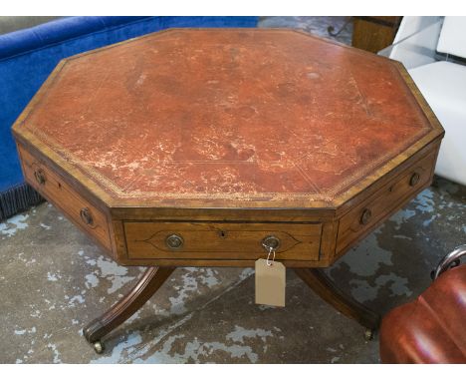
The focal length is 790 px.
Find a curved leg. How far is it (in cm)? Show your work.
Location: (126, 305)
Edges: (88, 341), (174, 267)
Apparent size = sqrt((174 - 88)^2 + (341 - 267)^2) = 113 px
Real size ≈ 33.0 cm
Depth = focal length * real size / apparent size = 790 * 33.0 / 113 = 230.7 cm
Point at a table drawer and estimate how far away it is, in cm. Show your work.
Location: (222, 239)
Edges: (126, 239), (320, 241)
Apparent size = sqrt((320 - 126)^2 + (241 - 239)^2) = 194 px
Real size ≈ 45.5 cm
Depth = focal length * real size / apparent size = 790 * 45.5 / 194 = 185.3 cm
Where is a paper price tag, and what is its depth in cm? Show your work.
Location: (270, 282)
Edges: (266, 259), (273, 304)
Apparent size = sqrt((273 - 266)^2 + (304 - 259)^2) = 46 px
Real size ≈ 10.8 cm
Depth = focal length * real size / apparent size = 790 * 10.8 / 46 = 185.5 cm
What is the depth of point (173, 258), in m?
1.911
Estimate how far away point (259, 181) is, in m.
1.884
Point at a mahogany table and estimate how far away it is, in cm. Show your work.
Location: (228, 152)
Edges: (22, 155), (437, 149)
Apparent size = sqrt((437 - 22)^2 + (155 - 149)^2) = 415 px
Real size ≈ 107.1 cm
Depth = focal length * real size / apparent size = 790 * 107.1 / 415 = 203.9 cm
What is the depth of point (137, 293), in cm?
228.9
